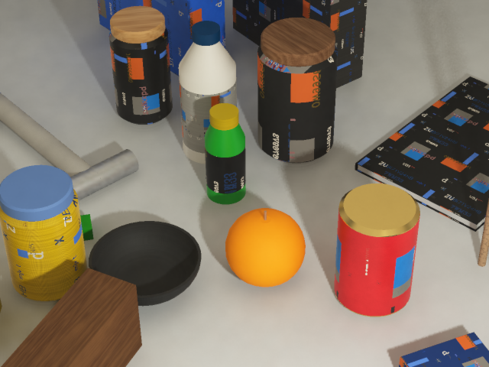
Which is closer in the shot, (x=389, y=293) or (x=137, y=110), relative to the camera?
(x=389, y=293)

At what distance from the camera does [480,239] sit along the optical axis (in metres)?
1.12

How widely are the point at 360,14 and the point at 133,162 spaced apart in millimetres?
330

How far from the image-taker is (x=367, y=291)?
101.0cm

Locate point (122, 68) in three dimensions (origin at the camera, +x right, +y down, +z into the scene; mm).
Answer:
(-138, -130, 1230)

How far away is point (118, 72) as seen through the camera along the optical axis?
123.9 centimetres

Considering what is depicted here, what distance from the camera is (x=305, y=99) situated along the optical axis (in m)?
1.16

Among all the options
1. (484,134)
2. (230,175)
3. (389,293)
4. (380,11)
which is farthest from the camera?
(380,11)

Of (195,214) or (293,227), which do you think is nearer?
(293,227)

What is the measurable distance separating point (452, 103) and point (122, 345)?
535mm

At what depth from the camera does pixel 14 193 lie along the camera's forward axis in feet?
3.27

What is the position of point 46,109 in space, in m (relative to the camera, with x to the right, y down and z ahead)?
(-0.237, -0.089, 1.307)

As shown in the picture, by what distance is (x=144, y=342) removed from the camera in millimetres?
1012

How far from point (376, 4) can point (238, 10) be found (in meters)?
0.20

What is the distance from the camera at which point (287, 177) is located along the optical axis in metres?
1.20

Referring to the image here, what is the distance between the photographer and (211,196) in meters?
1.17

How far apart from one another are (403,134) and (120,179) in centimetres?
32.5

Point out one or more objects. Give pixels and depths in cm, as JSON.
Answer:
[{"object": "can", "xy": [376, 249], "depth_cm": 97.5}, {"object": "book", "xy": [442, 156], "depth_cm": 121.1}]
